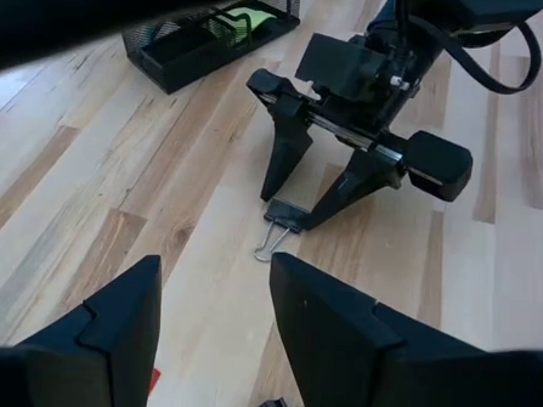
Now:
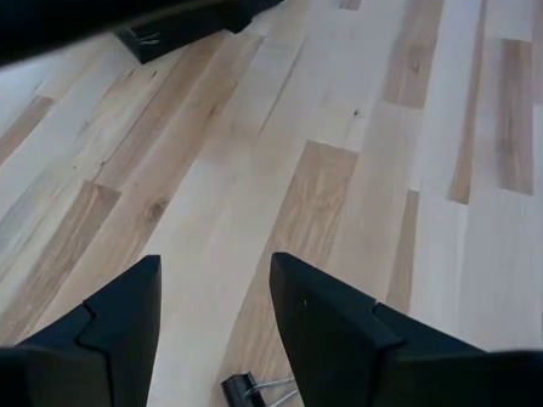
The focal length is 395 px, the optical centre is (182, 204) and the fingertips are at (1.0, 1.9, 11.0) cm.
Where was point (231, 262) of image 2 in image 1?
[258, 286]
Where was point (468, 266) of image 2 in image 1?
[499, 286]
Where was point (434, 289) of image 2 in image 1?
[465, 309]
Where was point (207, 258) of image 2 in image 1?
[233, 283]
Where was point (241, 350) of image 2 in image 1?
[272, 376]
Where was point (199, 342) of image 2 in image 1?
[230, 368]
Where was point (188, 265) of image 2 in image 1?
[216, 291]
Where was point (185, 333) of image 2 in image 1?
[215, 359]
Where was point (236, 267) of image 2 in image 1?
[263, 292]
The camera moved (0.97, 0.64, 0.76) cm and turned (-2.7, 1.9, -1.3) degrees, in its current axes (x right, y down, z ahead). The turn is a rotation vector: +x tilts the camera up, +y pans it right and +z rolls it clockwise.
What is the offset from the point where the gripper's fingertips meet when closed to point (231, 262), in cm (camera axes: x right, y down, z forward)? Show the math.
Same point in image 1: (258, 286)
Lens distortion: small
Corrected for the turn = (258, 286) rotated by (2.7, -1.9, 1.3) degrees = (242, 268)
Shift in x = 242 - 231 = 11 px
Pixels from centre = 242 - 182 = 60 px
Depth = (focal length * move right - pixels from centre * move ahead) / shift = (395 * 0.97 - 60 * 0.76) / 11 = (383.15 - 45.6) / 11 = 337.55 / 11 = 30.7 cm
Right of the camera = (x - centre x) * depth / focal length = (231 - 182) * 30.7 / 395 = 3.8 cm
Down from the camera = (y - centre y) * depth / focal length = (262 - 204) * 30.7 / 395 = 4.5 cm
From the fingertips = (right, down, depth) - fingertips = (3.8, 4.5, 30.7) - (1.0, 1.9, 11.0) = (2.8, 2.6, 19.7) cm
Between the fingers? no
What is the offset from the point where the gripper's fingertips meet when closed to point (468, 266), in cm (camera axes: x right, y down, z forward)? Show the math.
Same point in image 1: (499, 286)
Lens distortion: small
Corrected for the turn = (499, 286) rotated by (2.7, -1.9, 1.3) degrees = (474, 272)
Shift in x = 474 - 468 = 6 px, too small to triangulate
Estimated depth ≈ 28.2 cm
Right of the camera ≈ 20.7 cm
Down from the camera ≈ 4.5 cm
From the fingertips = (right, down, depth) - fingertips = (20.7, 4.5, 28.2) - (1.0, 1.9, 11.0) = (19.7, 2.6, 17.2) cm
Between the fingers? no
